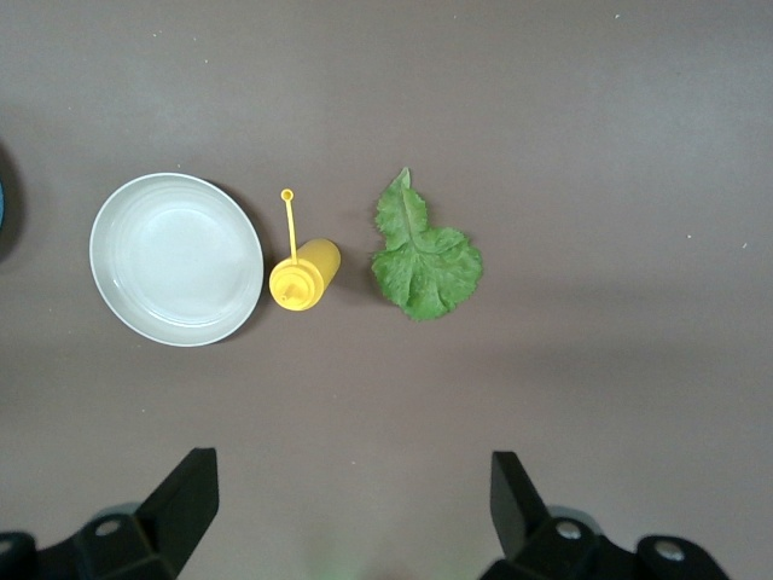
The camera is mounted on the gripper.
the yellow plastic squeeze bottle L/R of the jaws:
left
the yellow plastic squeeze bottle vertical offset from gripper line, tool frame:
up 4.2 cm
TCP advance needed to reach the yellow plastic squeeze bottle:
23.9 cm
